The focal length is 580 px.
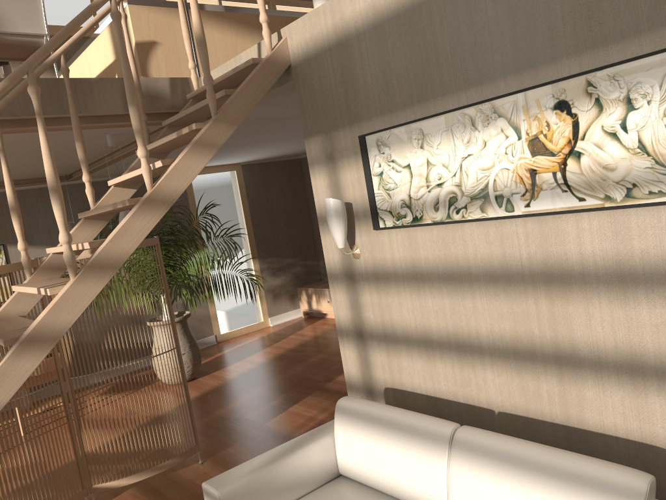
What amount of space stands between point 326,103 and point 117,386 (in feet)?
15.8

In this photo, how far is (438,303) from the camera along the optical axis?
2.76 metres

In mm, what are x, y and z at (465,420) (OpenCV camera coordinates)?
(635, 816, 2768)

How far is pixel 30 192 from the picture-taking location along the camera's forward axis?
21.4 feet

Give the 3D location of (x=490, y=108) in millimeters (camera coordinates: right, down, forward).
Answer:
(634, -571, 2328)

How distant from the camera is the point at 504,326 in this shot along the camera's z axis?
249 cm

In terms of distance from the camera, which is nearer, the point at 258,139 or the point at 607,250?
the point at 607,250

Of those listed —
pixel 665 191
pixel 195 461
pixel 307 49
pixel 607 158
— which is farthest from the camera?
pixel 195 461

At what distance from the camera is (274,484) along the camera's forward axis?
257 centimetres

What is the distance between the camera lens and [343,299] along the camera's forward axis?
3317 millimetres

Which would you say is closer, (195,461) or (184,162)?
(184,162)

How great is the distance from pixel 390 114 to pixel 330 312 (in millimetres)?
5571

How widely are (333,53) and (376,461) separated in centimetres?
201

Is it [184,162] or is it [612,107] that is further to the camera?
[184,162]

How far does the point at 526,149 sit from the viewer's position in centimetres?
224

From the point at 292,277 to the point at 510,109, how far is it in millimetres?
6680

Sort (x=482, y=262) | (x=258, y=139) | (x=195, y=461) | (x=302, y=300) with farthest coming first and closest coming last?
(x=302, y=300)
(x=258, y=139)
(x=195, y=461)
(x=482, y=262)

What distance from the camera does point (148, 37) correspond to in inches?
194

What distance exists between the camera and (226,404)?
5297 mm

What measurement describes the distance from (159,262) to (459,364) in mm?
2216

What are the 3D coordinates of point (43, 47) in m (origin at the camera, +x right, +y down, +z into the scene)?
(-1.25, -0.87, 2.49)

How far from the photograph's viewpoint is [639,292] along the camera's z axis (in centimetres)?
202

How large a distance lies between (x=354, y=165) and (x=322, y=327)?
5.01 m
